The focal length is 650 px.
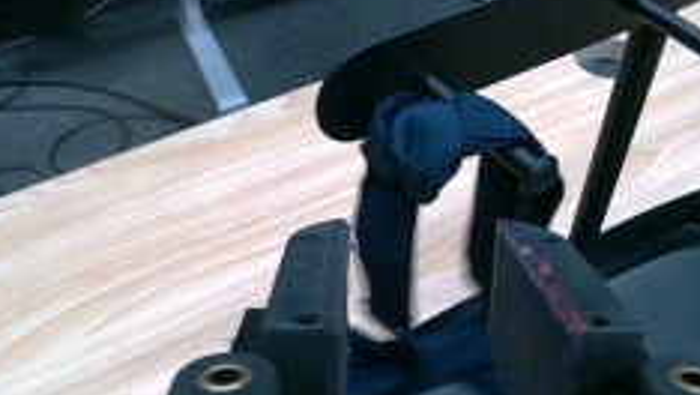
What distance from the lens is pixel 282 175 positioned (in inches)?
15.73

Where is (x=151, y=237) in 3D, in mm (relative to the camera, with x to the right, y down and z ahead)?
(-114, 24, 372)

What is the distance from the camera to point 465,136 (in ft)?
0.425

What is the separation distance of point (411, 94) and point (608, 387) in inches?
3.43

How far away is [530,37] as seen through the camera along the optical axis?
0.160 metres

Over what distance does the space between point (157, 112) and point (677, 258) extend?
128.2 cm

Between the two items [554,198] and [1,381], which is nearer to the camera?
[554,198]

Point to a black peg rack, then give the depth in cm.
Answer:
[563, 22], 16.4 cm

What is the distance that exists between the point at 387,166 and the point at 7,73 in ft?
5.526

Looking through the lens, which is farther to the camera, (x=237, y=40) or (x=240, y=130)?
(x=237, y=40)

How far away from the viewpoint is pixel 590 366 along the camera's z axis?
0.071 metres

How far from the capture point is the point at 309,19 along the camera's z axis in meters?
1.668

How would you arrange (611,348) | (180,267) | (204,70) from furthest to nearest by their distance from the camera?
(204,70), (180,267), (611,348)

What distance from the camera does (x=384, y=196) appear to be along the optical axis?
0.475ft

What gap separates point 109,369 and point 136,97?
4.141ft

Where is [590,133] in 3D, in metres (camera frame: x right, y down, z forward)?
(0.150, -0.040, 0.407)

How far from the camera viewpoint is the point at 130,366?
0.315 metres

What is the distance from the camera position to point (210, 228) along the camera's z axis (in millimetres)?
373
